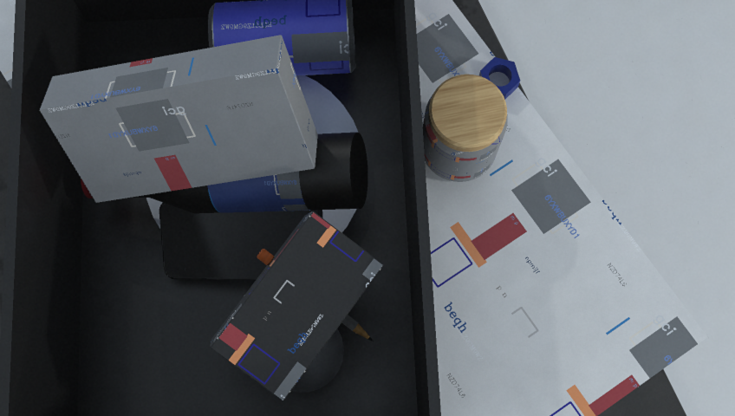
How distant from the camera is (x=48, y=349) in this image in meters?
0.783

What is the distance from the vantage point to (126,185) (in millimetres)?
775

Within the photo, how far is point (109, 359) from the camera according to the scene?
0.865m

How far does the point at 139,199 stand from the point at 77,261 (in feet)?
0.247

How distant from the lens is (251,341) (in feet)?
2.358

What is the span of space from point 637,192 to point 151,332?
96.9 centimetres

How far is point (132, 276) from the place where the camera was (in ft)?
2.899

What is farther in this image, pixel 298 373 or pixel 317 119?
pixel 317 119

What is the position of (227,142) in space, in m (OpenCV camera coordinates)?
(-0.102, -0.047, 0.740)

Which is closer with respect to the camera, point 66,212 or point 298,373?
point 298,373

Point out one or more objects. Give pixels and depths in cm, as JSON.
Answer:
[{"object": "jar", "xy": [464, 127], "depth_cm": 81.8}, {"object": "can", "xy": [300, 27], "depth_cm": 85.4}]

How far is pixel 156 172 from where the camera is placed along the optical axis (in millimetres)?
764

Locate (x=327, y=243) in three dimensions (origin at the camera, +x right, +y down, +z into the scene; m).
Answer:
(-0.029, 0.025, 0.730)

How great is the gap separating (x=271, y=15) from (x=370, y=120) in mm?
133

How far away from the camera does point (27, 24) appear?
2.522 feet

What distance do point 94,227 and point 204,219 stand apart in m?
0.112

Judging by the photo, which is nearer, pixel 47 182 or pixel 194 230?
pixel 47 182

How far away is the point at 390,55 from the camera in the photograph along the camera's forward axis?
93.5cm
